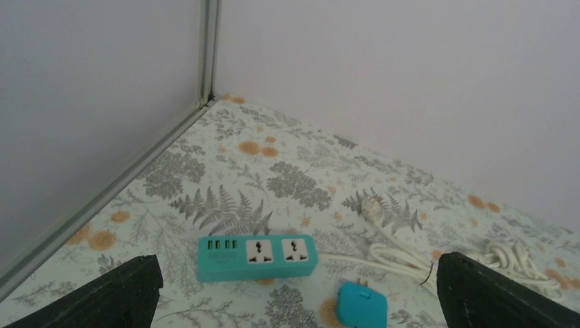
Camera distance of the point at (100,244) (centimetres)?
Its depth is about 37.4 cm.
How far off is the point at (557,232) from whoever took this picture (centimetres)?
62.6 cm.
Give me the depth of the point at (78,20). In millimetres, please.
Approximately 332 mm.
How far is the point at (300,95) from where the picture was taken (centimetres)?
Around 64.5 cm.
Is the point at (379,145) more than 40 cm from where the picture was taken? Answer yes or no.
yes
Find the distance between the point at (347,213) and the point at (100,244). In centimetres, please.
Straight line: 37.1 cm.
